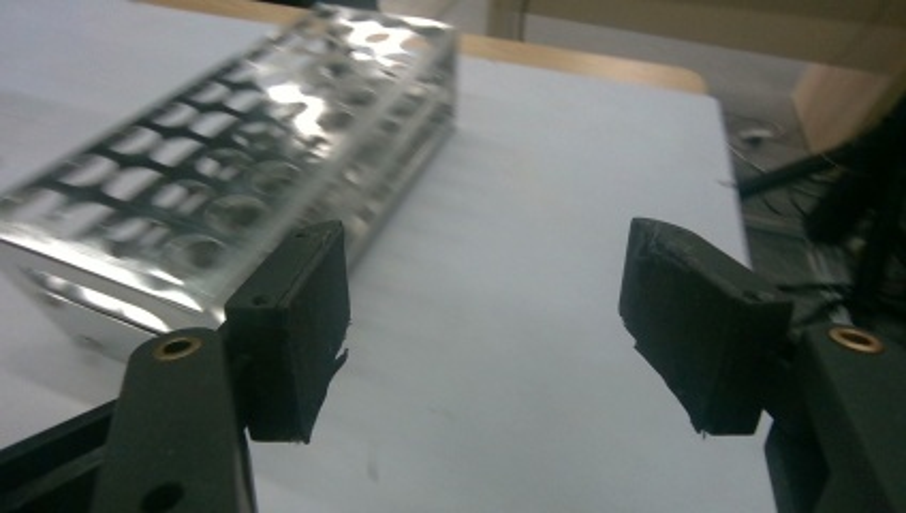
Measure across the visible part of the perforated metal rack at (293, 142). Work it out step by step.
Real size ≈ 25.2 cm
Opposite edges: (44, 305), (455, 63)
Size in pixels = √((455 - 44)² + (305 - 63)²) = 477 px
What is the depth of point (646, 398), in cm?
20.7
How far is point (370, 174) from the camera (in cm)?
23.5
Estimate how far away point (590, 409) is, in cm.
20.2
